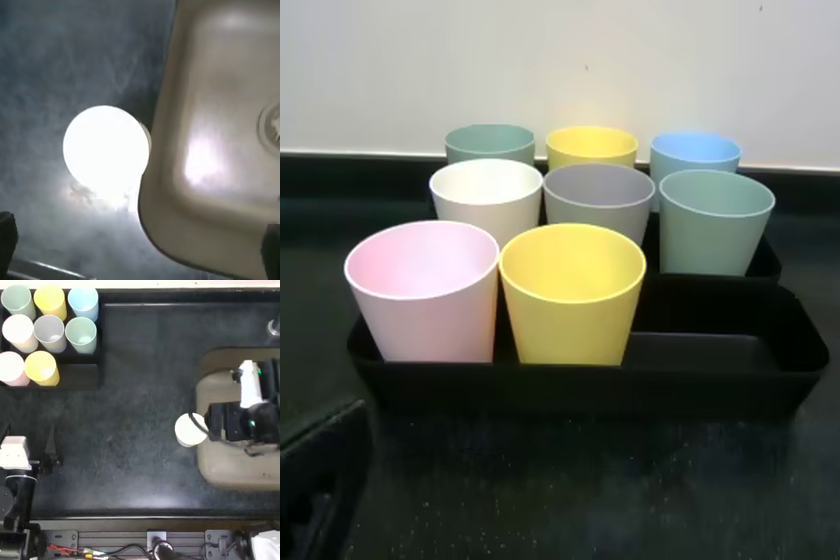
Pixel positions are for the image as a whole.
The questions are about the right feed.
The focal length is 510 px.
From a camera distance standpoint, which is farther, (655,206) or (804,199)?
(804,199)

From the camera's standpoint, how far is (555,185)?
376 mm

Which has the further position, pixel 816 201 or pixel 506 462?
pixel 816 201

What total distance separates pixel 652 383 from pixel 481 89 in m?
0.314

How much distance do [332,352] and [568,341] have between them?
6.57 inches

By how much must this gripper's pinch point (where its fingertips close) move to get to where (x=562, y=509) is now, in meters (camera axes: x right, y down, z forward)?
(-0.004, 0.070, 0.136)

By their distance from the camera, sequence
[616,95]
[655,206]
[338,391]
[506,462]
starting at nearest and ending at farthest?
1. [506,462]
2. [338,391]
3. [655,206]
4. [616,95]

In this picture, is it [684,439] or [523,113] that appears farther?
[523,113]

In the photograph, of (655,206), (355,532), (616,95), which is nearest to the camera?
(355,532)

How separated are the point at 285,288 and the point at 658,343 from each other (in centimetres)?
27.9

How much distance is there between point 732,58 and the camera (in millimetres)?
426

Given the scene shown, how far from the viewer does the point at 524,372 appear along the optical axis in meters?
0.257

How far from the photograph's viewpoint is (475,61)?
435 mm

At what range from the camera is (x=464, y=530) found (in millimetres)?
224

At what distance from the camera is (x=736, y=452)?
25.7cm

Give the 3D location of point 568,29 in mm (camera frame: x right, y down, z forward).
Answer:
(8, -209, 418)

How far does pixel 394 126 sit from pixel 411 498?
1.145 ft

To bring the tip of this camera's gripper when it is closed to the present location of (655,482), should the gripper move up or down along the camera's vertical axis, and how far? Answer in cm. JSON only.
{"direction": "down", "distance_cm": 6.3}

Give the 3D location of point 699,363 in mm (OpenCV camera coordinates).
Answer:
(89, 53, 315)

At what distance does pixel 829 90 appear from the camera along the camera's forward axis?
0.438 meters

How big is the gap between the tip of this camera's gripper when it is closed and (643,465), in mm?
170

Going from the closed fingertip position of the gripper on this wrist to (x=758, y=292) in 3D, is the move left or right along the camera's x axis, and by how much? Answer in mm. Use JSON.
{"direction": "right", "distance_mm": 121}

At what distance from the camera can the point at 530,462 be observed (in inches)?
10.01

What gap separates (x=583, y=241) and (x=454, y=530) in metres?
0.157

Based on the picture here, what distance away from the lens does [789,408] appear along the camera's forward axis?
0.874ft

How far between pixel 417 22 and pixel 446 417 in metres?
0.324

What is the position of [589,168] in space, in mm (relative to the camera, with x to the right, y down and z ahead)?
(22, -83, 378)
